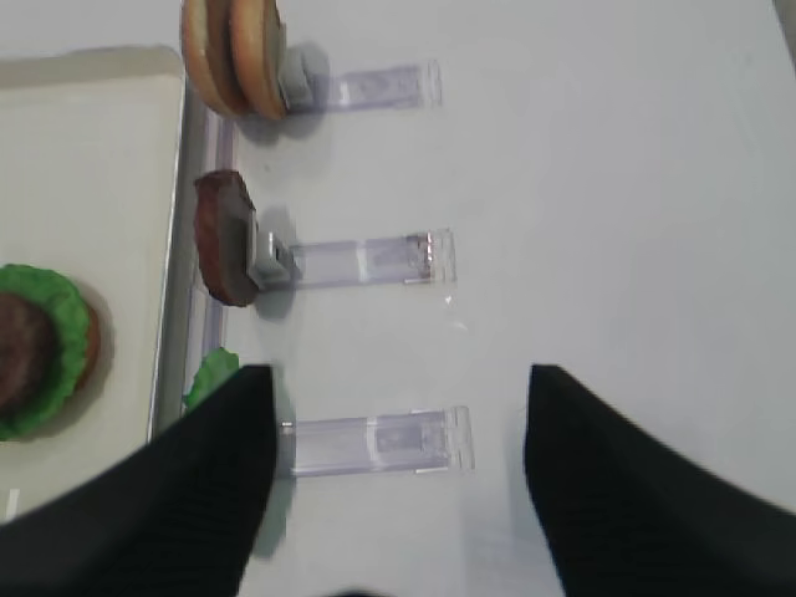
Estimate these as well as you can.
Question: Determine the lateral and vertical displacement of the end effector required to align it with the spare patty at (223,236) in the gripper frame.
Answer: You'd move 0.103m to the left and 0.041m down.

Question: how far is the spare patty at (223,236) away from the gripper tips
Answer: It's 0.262m.

